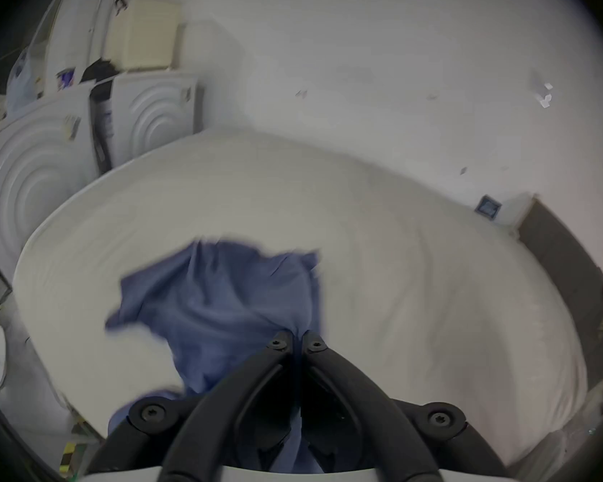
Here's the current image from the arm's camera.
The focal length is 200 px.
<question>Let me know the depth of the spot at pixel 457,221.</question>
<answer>692 mm</answer>
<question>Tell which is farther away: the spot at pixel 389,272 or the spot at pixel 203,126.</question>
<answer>the spot at pixel 203,126</answer>
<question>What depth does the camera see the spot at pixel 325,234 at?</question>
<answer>427 mm</answer>
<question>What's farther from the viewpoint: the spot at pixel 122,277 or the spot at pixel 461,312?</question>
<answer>the spot at pixel 461,312</answer>
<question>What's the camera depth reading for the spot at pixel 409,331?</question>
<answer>289 mm</answer>
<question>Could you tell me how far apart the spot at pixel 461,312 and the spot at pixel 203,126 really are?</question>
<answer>1542 mm</answer>
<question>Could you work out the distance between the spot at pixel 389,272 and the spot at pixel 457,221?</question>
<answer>582 mm</answer>
